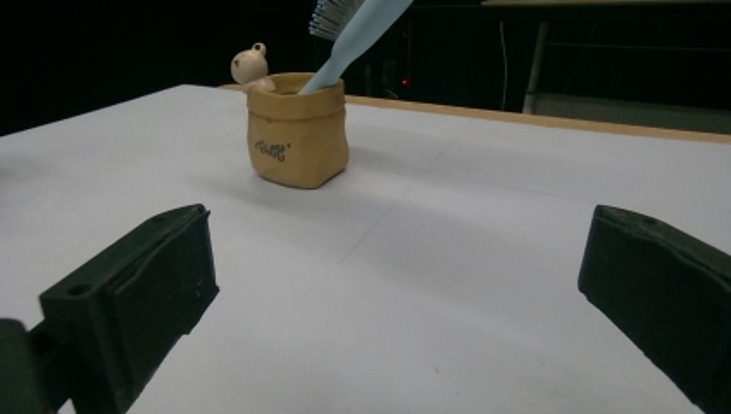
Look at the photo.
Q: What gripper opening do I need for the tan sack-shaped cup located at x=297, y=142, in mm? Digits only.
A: 75
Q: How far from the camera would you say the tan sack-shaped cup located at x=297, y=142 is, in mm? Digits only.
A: 277
